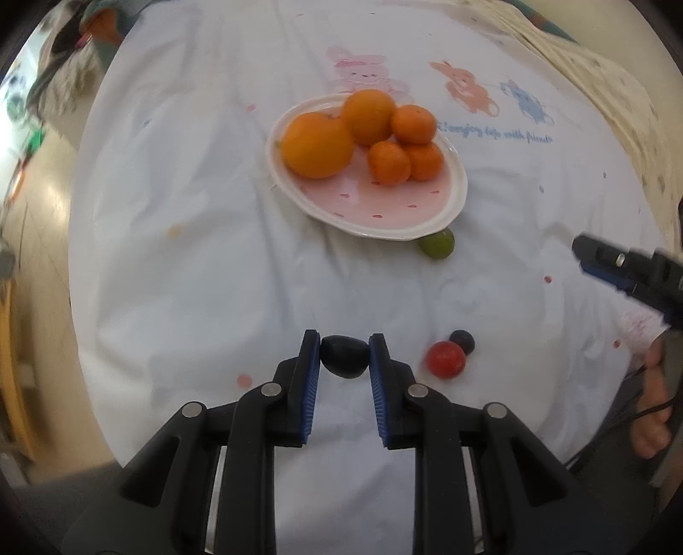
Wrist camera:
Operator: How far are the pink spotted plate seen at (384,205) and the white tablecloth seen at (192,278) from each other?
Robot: About 17.6 centimetres.
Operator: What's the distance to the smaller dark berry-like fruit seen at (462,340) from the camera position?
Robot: About 19.5 centimetres.
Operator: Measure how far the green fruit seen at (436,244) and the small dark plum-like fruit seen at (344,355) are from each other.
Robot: About 14.5 centimetres.
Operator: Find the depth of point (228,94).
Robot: About 23.3 centimetres.
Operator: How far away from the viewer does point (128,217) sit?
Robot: About 16.9 centimetres.
